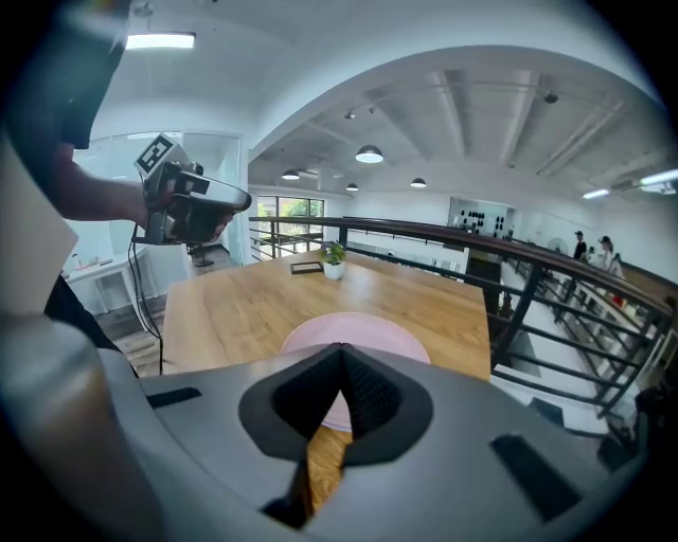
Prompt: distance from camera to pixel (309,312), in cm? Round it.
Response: approximately 44 centimetres

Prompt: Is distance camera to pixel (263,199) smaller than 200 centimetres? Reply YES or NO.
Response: NO

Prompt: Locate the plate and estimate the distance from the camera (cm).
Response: (360,337), 34 centimetres

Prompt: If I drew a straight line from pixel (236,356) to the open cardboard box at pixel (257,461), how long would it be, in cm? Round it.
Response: open cardboard box not found

